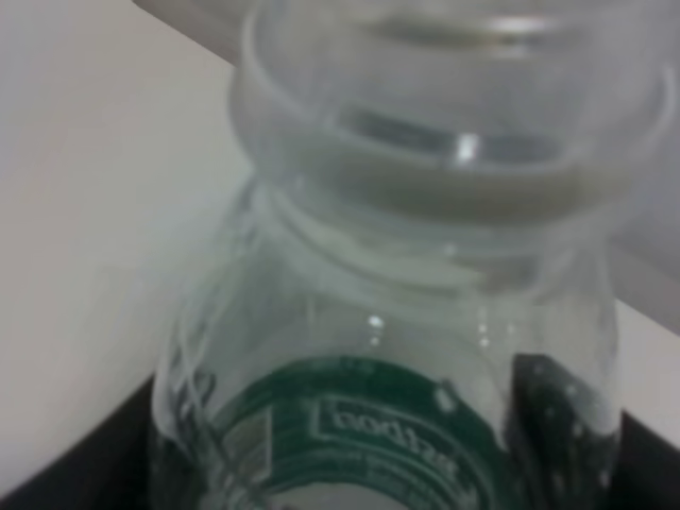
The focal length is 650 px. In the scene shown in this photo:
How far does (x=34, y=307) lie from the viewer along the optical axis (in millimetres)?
183

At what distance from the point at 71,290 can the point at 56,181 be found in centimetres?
4.9

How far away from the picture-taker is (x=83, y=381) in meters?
0.170

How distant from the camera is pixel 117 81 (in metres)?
0.259

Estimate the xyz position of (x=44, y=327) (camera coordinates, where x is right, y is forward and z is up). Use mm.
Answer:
(-82, 179, -20)

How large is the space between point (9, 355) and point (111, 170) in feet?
0.252

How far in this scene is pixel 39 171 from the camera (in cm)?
22.1

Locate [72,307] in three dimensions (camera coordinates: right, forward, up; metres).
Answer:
(-0.076, 0.185, -0.015)

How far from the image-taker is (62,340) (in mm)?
177

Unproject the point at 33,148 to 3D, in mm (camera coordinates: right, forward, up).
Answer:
(-108, 229, 37)

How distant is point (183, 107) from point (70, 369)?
119 mm

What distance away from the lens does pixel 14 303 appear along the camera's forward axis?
18.3cm

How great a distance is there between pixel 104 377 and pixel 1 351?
1.11 inches

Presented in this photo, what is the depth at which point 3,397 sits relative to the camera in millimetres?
163

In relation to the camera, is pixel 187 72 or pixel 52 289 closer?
pixel 52 289

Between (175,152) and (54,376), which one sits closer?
(54,376)

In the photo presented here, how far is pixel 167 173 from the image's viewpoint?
22.7 cm

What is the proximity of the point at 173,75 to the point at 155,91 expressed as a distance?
13 mm

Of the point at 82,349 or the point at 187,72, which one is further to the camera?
the point at 187,72

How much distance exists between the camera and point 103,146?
23.2 cm

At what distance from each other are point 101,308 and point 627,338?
16.0cm
